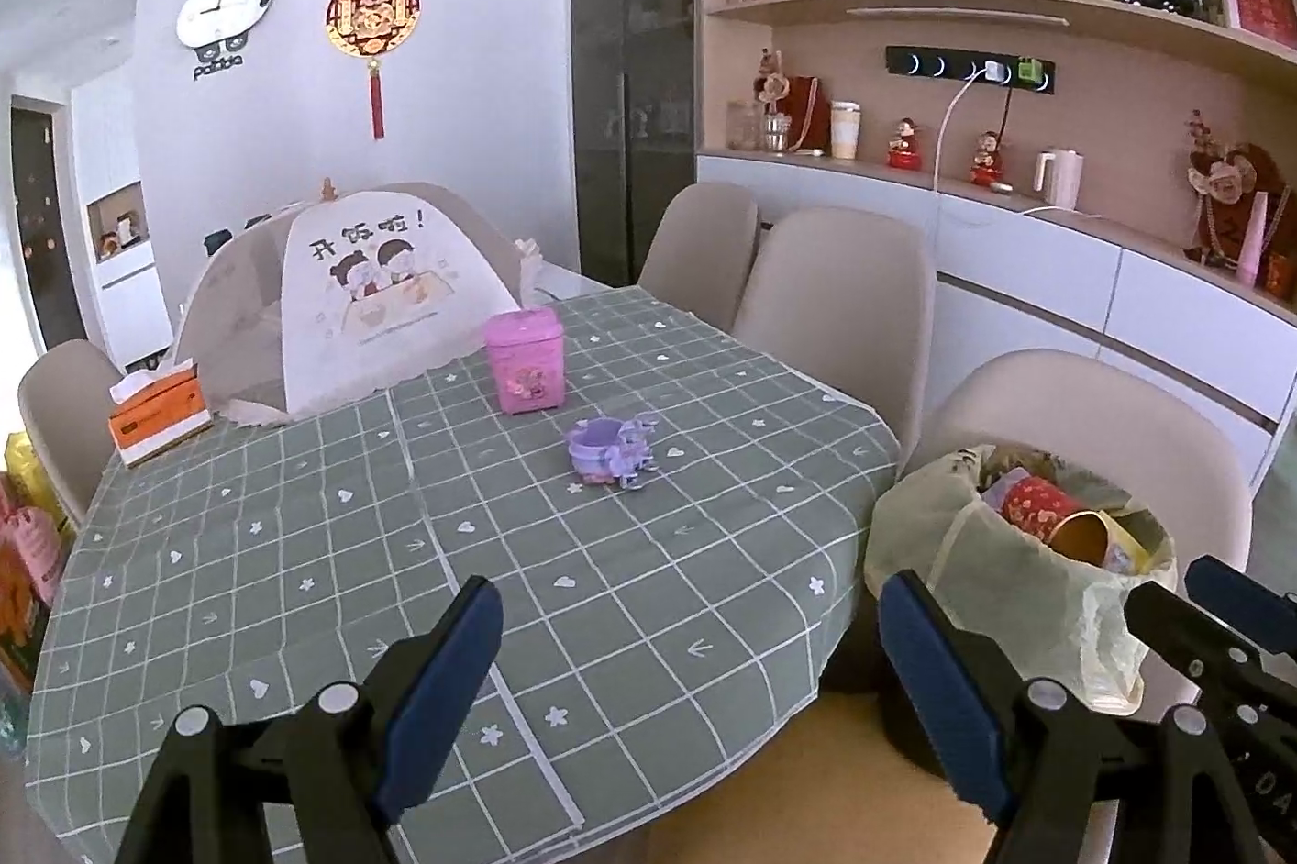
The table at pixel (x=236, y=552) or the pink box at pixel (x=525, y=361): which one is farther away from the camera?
pink box
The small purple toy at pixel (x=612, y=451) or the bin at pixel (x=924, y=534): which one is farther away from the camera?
small purple toy
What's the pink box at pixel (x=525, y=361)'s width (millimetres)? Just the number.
76
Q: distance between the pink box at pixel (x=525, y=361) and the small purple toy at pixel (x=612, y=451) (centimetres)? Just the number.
16.2
